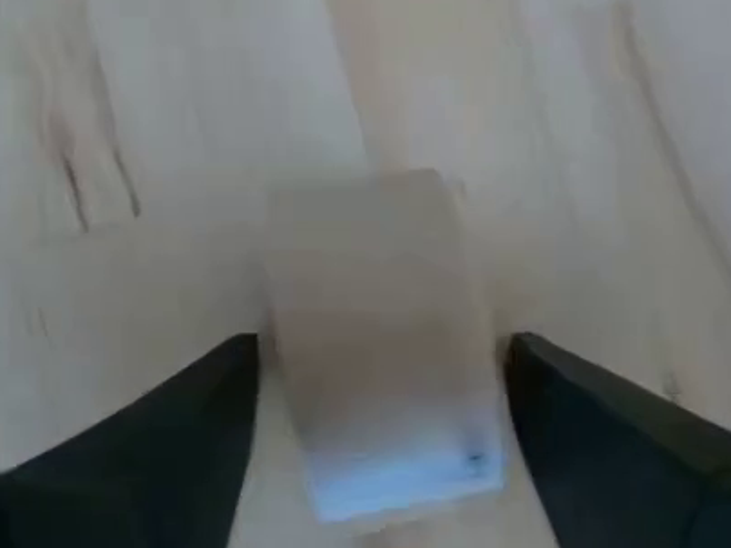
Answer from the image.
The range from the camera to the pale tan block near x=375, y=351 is four inches.
